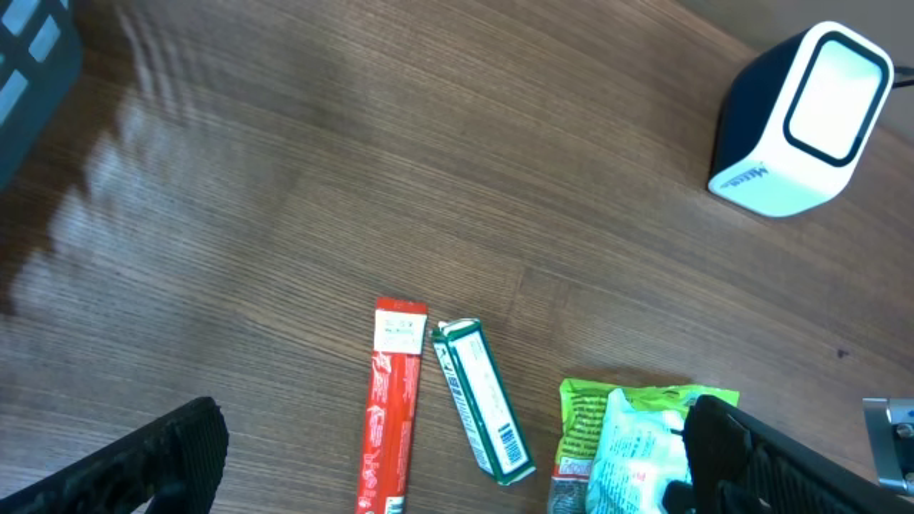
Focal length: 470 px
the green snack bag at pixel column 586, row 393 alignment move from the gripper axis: right 9 centimeters, then down 14 centimeters
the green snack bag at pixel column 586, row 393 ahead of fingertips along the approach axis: 17 centimeters
